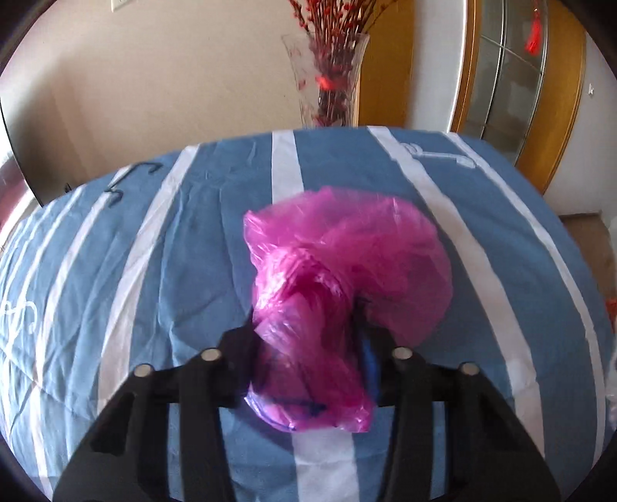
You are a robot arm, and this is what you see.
I want to know how far the spot at pixel (188, 87) is from the camera. Use cm. Leave out the unit.

49.0

what is distance of the spot at pixel (137, 188) to the camera
Use cm. Leave out the unit.

23.4

Does the camera see the spot at pixel (334, 81) at a greater distance than the spot at pixel (451, 382)? Reply YES or NO.

YES

need distance the spot at pixel (451, 382) to the spot at pixel (137, 188)
Use cm. Leave out the unit.

33.9

